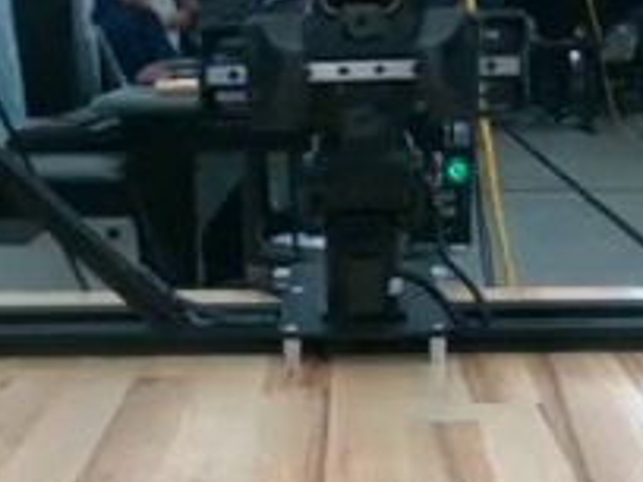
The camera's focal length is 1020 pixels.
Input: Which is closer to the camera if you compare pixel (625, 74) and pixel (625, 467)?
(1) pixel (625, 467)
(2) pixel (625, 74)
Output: (1) pixel (625, 467)
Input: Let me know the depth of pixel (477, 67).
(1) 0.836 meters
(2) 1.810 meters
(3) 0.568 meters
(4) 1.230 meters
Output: (3) 0.568 meters
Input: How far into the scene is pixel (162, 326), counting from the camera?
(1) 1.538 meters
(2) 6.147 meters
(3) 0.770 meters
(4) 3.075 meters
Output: (3) 0.770 meters
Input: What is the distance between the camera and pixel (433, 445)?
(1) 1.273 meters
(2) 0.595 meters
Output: (2) 0.595 meters
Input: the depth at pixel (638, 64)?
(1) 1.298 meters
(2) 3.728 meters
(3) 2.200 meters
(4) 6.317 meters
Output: (4) 6.317 meters
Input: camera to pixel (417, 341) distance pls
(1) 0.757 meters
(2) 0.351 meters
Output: (1) 0.757 meters
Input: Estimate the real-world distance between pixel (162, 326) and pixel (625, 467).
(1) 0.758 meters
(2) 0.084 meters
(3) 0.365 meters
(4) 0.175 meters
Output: (3) 0.365 meters
